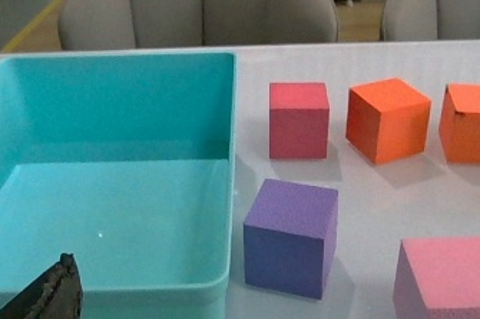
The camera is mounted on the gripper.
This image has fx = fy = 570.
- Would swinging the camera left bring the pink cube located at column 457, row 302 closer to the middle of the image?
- No.
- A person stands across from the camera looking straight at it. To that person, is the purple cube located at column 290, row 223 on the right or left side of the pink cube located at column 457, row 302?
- Right.
